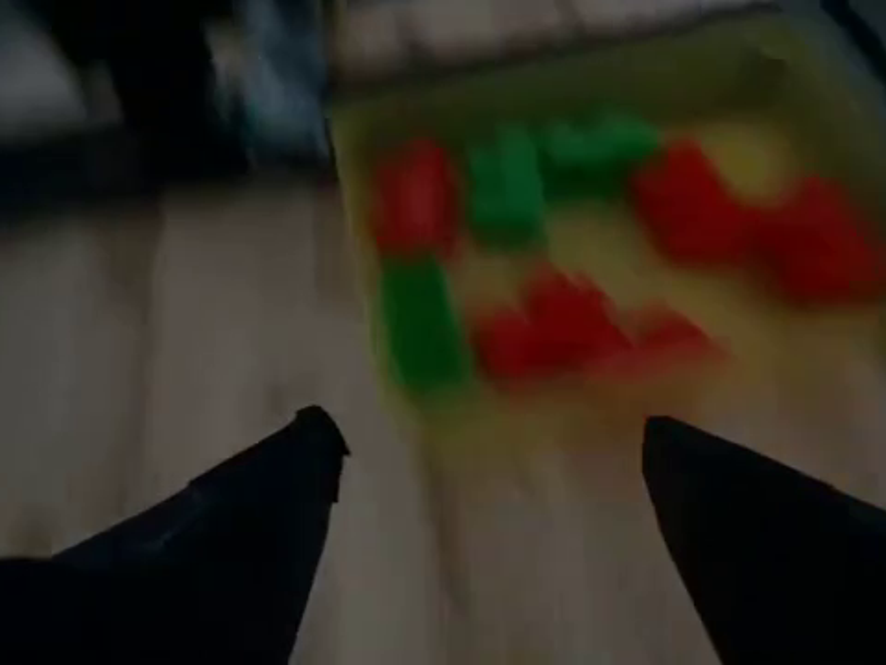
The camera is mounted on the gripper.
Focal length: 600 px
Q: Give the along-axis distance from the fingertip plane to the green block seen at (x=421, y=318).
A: I'd say 171 mm.
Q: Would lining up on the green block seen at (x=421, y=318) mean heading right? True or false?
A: false
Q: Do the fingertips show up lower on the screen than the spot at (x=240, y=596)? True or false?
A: False.
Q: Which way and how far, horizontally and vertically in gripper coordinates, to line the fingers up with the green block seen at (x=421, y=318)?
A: Move 19 mm to the left and 36 mm down.
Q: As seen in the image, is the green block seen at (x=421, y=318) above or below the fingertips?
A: The green block seen at (x=421, y=318) appears above the fingertips in the image.
